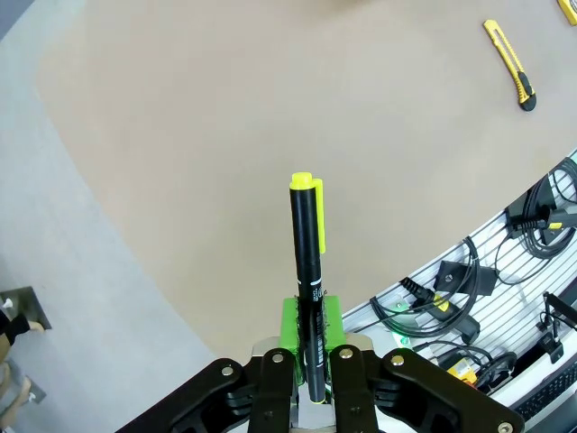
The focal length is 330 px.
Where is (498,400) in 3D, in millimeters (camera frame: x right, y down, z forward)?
(538, 459, 615)

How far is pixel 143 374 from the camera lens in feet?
5.165

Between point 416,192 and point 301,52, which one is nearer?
point 301,52

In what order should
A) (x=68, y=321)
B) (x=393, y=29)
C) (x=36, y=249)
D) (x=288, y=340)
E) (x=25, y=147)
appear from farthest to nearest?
(x=68, y=321) > (x=36, y=249) > (x=25, y=147) > (x=393, y=29) > (x=288, y=340)

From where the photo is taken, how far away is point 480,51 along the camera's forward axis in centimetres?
35.3

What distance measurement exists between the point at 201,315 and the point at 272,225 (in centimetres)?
17.4

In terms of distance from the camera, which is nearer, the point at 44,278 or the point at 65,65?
the point at 65,65

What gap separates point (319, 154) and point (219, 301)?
243mm

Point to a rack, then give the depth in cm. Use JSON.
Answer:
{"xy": [505, 271], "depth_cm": 59.3}

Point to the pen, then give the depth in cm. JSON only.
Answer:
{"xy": [306, 244], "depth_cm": 12.6}

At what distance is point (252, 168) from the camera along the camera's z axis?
15.68 inches

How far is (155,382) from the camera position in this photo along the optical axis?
1.585 meters

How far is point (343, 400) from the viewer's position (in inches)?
3.15

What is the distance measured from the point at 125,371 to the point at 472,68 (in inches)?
78.72

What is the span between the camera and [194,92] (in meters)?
0.374

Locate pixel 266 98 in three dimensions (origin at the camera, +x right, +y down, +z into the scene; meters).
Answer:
(-0.025, -0.146, 0.377)

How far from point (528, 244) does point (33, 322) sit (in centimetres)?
228.7

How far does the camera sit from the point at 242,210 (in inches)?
16.22

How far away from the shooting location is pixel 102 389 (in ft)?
5.341
